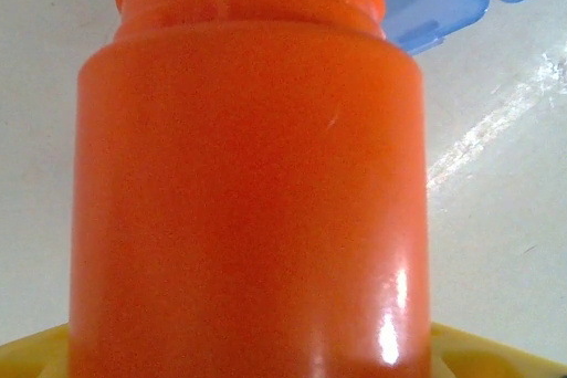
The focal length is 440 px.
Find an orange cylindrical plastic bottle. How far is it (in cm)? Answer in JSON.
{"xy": [250, 269], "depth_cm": 5.4}
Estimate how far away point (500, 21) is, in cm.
10.1
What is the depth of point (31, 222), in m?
0.141
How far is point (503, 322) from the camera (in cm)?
13.7
